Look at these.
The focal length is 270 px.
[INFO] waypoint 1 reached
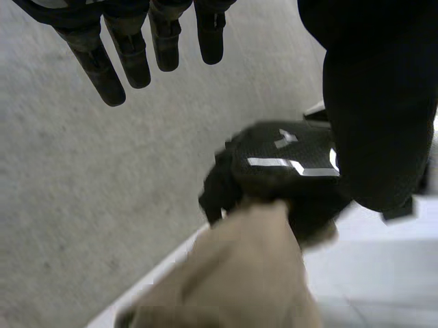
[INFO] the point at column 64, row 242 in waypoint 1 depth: 0.555 m
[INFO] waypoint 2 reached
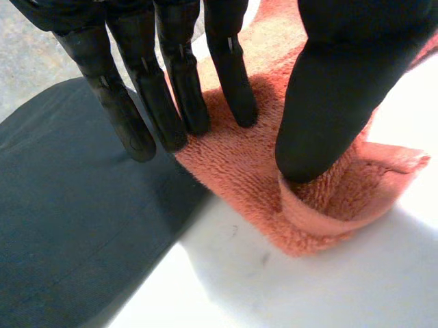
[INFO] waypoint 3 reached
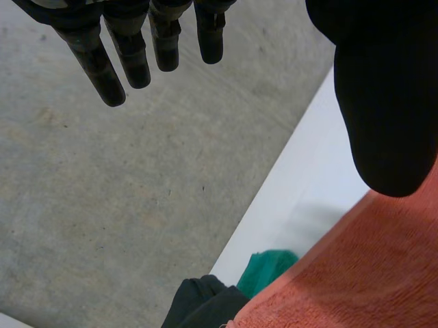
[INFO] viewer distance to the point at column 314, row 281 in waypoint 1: 0.402 m
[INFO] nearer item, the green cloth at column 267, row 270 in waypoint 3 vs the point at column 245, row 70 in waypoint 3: the green cloth at column 267, row 270 in waypoint 3
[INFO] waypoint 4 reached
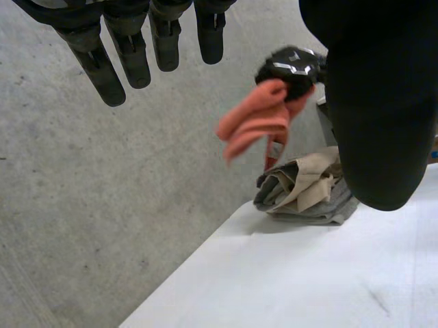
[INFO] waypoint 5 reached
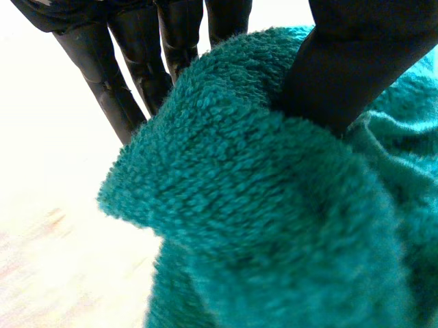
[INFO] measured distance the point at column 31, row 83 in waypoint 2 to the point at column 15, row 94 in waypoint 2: 0.038 m
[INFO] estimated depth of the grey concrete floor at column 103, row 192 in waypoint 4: 0.639 m
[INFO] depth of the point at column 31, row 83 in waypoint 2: 0.542 m
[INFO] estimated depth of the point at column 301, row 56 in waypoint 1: 1.863 m
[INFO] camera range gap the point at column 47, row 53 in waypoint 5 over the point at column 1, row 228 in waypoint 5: 0.109 m
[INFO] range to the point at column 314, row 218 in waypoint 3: 0.319 m
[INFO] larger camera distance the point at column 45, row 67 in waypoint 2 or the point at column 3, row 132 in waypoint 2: the point at column 45, row 67 in waypoint 2
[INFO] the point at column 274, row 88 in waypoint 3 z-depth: 0.565 m
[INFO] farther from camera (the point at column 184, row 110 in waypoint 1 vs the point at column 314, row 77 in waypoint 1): the point at column 314, row 77 in waypoint 1
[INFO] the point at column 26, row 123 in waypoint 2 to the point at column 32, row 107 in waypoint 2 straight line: 0.028 m
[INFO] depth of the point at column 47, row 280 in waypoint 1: 0.520 m
